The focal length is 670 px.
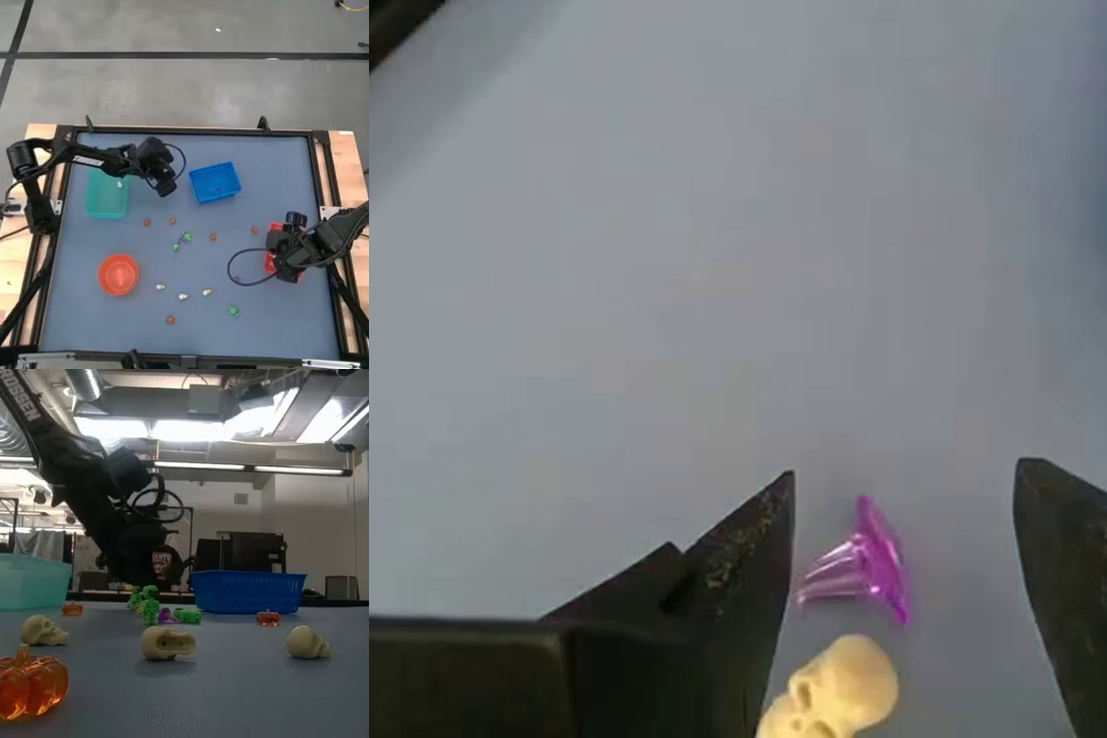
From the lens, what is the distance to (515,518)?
0.439 feet

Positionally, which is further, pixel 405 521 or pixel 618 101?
pixel 618 101

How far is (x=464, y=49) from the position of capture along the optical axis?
0.177 m

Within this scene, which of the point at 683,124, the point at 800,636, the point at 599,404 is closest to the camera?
the point at 800,636

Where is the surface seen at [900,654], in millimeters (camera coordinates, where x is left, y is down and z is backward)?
(-29, 52, -116)

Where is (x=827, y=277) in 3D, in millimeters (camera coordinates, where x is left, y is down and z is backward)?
(-20, -20, -144)

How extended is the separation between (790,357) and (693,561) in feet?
0.241

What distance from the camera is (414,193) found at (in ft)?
0.536

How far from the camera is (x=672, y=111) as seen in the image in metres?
0.164

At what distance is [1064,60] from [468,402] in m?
0.161

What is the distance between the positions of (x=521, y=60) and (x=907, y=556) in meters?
0.151

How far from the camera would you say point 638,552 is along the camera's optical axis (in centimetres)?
12.9

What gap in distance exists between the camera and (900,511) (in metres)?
0.125

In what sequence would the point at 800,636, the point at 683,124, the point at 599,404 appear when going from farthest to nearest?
the point at 683,124 > the point at 599,404 > the point at 800,636

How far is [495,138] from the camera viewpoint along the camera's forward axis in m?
0.167

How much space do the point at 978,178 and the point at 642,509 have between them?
4.08 inches

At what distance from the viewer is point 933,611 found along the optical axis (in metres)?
0.118

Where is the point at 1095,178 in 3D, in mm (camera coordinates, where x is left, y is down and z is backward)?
(-83, -44, -144)

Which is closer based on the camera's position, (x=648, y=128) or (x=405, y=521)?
(x=405, y=521)

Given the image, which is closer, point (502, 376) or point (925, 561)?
point (925, 561)

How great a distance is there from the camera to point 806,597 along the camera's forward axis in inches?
4.77

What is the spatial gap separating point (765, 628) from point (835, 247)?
0.292ft

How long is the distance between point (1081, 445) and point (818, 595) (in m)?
0.060
